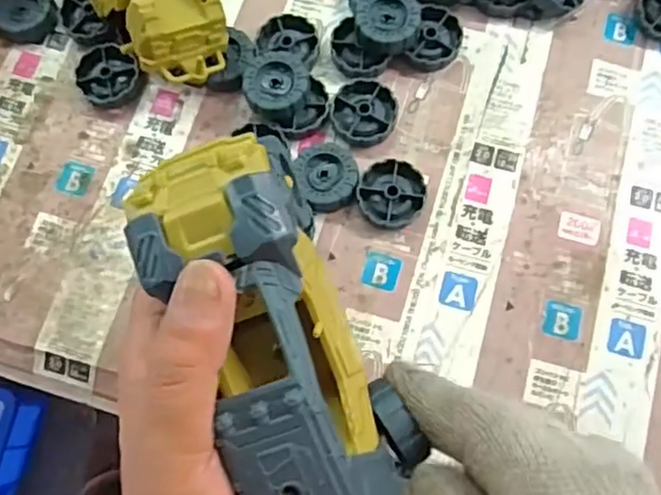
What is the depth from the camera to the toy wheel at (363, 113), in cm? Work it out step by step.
Edges: (363, 79), (363, 147)
Real size across the view ~ 4.1 cm
Size in pixels = 147 - 79 = 68 px
Focal length ~ 650 px
Distance = focal length * real size / size in pixels = 650 * 4.1 / 68 = 39.2 cm
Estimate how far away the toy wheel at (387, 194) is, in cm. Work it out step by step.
Edges: (391, 158), (391, 229)
Real size across the view ~ 4.1 cm
Size in pixels = 229 - 158 = 71 px
Distance = focal length * real size / size in pixels = 650 * 4.1 / 71 = 37.5 cm
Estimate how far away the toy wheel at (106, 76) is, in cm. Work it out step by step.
Edges: (90, 49), (128, 104)
Real size across the view ~ 4.1 cm
Size in pixels = sqrt((128 - 90)**2 + (104 - 49)**2) = 67 px
Distance = focal length * real size / size in pixels = 650 * 4.1 / 67 = 39.8 cm
